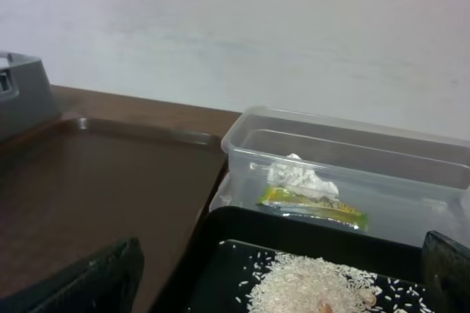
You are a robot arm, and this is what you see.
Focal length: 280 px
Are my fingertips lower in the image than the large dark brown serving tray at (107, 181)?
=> Yes
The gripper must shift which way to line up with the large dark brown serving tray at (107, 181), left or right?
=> Left
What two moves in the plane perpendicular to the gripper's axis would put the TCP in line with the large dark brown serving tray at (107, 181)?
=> Left by 9.0 inches; down by 4.6 inches
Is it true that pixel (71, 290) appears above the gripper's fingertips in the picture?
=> No
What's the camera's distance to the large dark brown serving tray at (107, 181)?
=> About 14.9 inches
